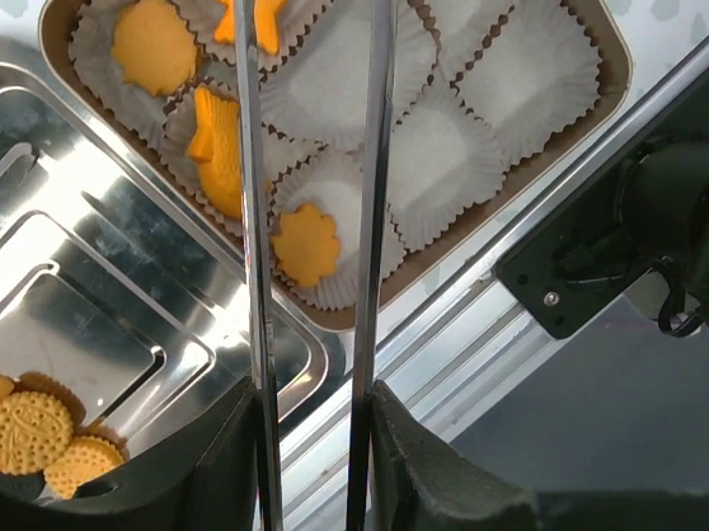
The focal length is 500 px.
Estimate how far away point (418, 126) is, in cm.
25.9
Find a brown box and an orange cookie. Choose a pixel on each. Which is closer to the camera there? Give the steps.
Brown box: pixel (57, 23), depth ~ 19.4 cm
Orange cookie: pixel (305, 243), depth ~ 26.2 cm
Compare the depths: 19.4 < 26.2
Closer to the camera: brown box
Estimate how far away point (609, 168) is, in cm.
27.6
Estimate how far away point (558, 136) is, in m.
0.243
